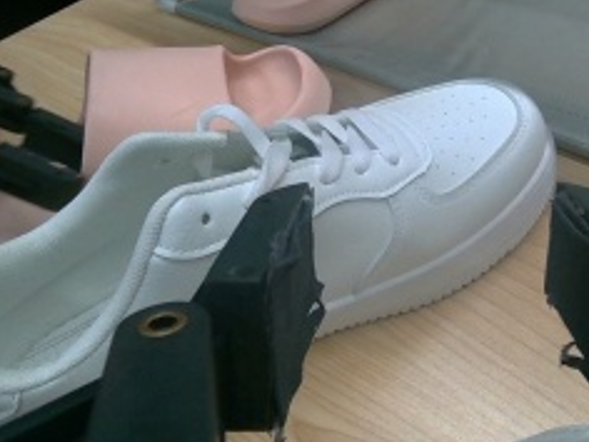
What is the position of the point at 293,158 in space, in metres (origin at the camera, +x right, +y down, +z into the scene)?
(0.000, -0.025, 0.218)

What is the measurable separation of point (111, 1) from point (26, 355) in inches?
17.16

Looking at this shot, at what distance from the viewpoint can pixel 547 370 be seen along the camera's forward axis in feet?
0.695

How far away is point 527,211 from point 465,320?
59mm

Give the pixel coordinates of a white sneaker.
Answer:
(230, 230)

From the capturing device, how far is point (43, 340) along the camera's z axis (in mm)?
258

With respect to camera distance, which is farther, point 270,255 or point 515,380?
point 515,380

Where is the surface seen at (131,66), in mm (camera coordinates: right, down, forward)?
(-91, -89, 324)

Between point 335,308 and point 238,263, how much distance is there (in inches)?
6.23

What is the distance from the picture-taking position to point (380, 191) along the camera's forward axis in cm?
20.9

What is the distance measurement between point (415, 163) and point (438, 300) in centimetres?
7.0

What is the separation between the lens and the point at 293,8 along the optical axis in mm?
413

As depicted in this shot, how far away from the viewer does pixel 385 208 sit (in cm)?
21.0

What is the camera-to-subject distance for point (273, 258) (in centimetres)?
8.0

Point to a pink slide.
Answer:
(190, 88)

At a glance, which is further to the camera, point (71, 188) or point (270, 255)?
point (71, 188)

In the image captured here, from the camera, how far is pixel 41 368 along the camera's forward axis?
0.192 metres

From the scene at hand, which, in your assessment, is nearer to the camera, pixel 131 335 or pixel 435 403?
pixel 131 335

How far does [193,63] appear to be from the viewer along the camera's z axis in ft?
1.075
